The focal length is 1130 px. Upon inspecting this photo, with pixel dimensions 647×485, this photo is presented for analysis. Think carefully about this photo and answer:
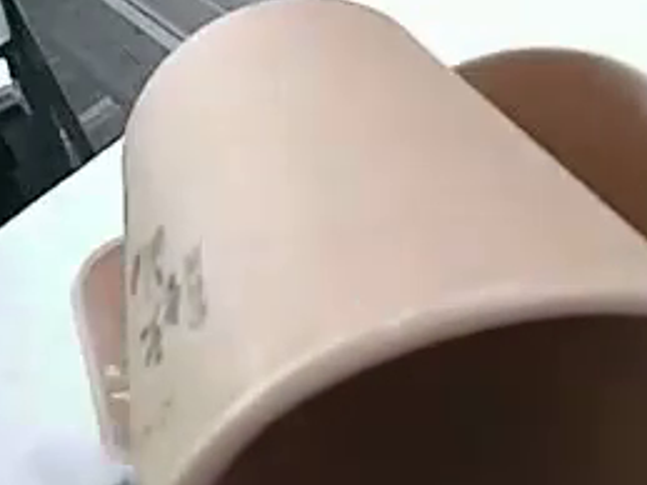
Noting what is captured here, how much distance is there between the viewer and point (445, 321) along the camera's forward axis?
96mm

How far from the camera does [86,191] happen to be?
0.463 meters

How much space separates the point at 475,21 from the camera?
486 mm

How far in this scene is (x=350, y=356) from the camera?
95mm
